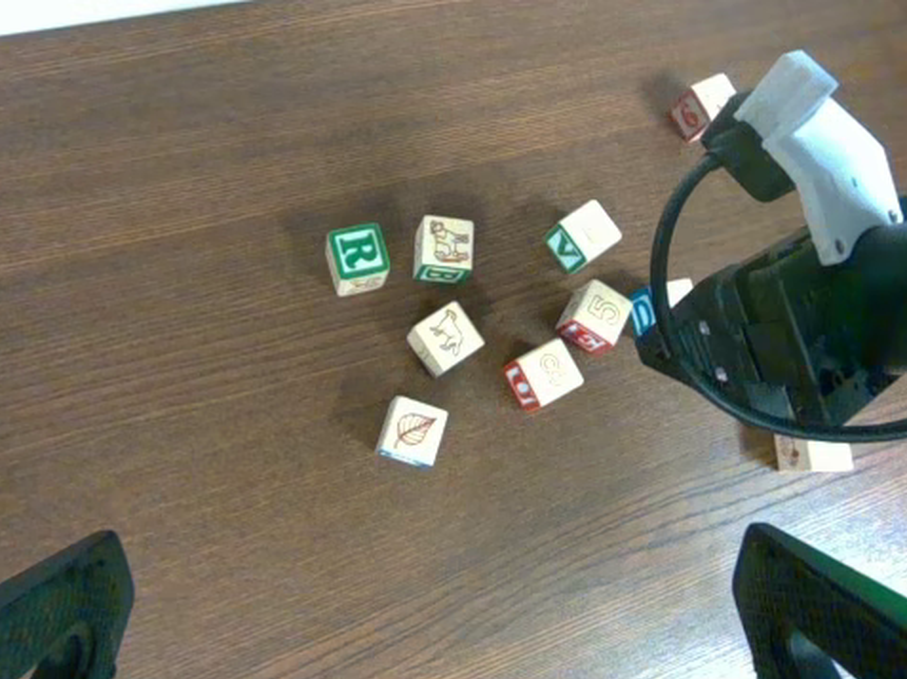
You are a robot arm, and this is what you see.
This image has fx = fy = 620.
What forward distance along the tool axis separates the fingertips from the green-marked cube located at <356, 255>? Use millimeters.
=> 263 mm
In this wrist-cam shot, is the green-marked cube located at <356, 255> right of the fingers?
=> nope
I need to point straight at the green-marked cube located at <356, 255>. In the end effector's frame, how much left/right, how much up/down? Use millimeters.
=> left 45 mm, then down 36 mm
